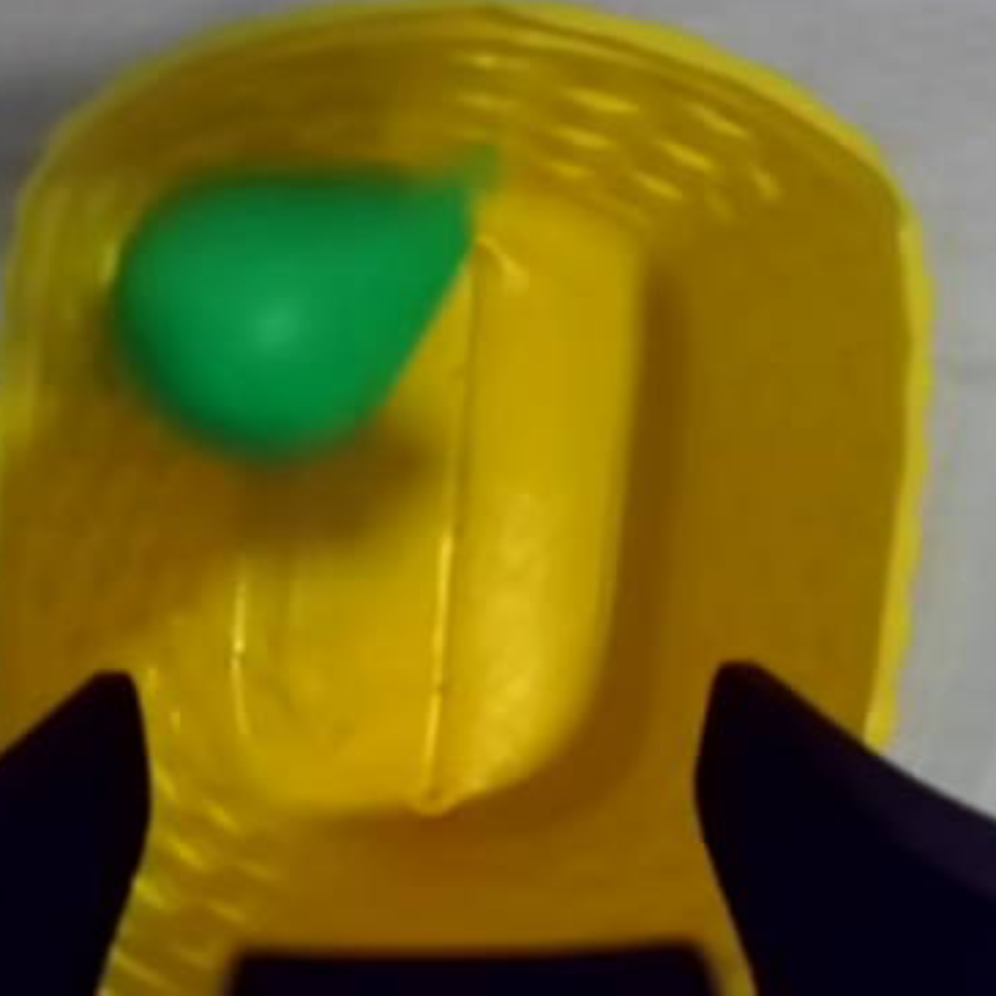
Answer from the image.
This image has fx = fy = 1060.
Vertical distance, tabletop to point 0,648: 112 millimeters
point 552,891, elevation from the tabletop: 28 millimeters
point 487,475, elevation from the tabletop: 0 millimeters
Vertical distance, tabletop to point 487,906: 30 millimeters
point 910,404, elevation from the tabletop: 115 millimeters
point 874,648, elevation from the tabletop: 114 millimeters
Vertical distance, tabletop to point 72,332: 97 millimeters
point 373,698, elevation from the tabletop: 0 millimeters
